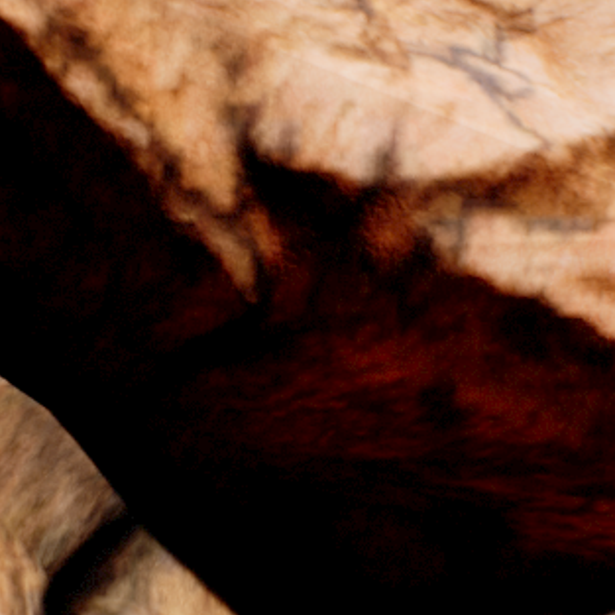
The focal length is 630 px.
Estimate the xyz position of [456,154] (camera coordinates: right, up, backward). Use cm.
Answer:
(77, 82, -366)

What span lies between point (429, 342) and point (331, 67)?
5.32 ft

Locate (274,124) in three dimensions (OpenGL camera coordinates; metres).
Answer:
(-0.21, 0.99, -3.53)

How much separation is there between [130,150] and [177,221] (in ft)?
1.50

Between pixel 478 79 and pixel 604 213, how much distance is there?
3.50 ft

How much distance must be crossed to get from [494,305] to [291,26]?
1.95 m

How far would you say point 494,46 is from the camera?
175 inches

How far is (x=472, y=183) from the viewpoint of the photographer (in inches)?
145

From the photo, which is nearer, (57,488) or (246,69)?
(246,69)

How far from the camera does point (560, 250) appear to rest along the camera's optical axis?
376 centimetres

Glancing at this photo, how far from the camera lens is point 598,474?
4.13 m

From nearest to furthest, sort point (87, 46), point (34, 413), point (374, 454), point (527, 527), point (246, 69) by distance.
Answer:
1. point (87, 46)
2. point (246, 69)
3. point (34, 413)
4. point (374, 454)
5. point (527, 527)

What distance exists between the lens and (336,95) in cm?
357

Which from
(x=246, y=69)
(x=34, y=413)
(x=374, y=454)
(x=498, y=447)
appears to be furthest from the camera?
(x=374, y=454)

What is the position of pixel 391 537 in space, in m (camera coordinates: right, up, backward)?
(0.65, -1.88, -5.16)

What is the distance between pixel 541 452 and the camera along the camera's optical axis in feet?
13.4

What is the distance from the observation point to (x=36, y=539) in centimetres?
380

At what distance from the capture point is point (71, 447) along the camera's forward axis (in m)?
4.04

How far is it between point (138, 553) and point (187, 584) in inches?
19.5

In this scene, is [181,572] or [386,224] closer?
[386,224]

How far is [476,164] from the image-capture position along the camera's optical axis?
3.67 m

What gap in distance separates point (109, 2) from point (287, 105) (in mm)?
1086

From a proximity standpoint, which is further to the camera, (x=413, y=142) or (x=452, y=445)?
(x=452, y=445)
